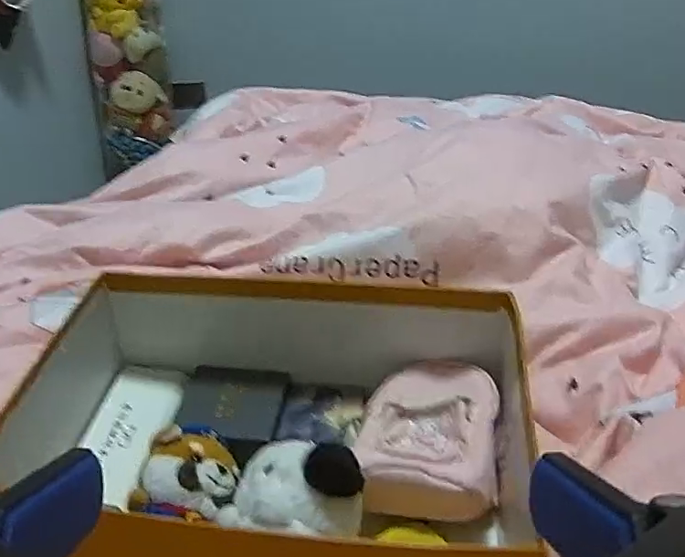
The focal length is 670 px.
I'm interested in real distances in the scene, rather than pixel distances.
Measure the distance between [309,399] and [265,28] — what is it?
1877mm

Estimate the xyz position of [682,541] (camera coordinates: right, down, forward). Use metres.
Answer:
(0.043, 0.033, 0.074)

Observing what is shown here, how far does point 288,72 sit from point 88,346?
1869 mm

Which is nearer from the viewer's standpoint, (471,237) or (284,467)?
(284,467)

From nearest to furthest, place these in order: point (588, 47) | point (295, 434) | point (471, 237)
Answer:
point (295, 434) → point (471, 237) → point (588, 47)

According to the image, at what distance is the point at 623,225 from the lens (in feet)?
2.272

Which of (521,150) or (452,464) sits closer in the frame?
(452,464)

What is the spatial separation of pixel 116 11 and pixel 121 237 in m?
1.632

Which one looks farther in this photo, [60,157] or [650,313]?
[60,157]

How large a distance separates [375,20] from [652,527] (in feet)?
6.991

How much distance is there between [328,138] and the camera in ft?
3.335

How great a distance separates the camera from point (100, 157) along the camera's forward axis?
91.30 inches

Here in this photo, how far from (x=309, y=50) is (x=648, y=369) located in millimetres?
1848

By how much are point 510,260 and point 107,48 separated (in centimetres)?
188.0

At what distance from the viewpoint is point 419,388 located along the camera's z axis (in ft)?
1.514

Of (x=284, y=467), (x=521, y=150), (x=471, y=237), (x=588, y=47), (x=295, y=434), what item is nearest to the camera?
(x=284, y=467)

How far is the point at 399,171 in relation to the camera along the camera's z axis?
739 mm

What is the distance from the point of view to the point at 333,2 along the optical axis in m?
2.044

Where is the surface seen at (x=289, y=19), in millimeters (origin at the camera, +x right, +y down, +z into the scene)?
(-168, -837, 2101)

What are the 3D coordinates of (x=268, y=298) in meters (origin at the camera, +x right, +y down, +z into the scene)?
(-0.052, 0.014, 0.480)

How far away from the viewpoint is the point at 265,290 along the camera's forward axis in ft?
1.565

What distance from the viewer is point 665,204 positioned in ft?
2.358

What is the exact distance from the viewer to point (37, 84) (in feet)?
6.302
